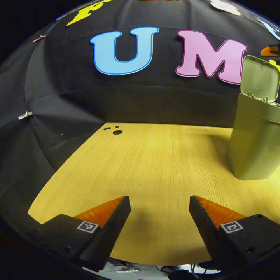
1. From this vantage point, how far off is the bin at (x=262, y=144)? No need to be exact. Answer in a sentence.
The bin at (x=262, y=144) lies at roughly 206 millimetres from the camera.
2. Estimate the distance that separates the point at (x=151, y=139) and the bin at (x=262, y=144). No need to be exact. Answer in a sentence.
The distance separating the point at (x=151, y=139) and the bin at (x=262, y=144) is roughly 472 millimetres.
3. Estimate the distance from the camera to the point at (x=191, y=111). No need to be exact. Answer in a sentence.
In this image, the depth of the point at (x=191, y=111) is roughly 601 millimetres.
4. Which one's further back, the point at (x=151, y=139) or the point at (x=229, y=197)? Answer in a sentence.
In terms of distance to the camera, between the point at (x=151, y=139) and the point at (x=229, y=197) the larger belongs to the point at (x=151, y=139).
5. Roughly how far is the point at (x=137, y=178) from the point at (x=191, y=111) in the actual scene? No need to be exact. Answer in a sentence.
Measured in 3D, the distance from the point at (x=137, y=178) to the point at (x=191, y=111) is 475 millimetres.
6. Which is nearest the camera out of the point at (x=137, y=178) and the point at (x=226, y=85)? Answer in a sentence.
Of the point at (x=137, y=178) and the point at (x=226, y=85), the camera is closer to the point at (x=137, y=178).
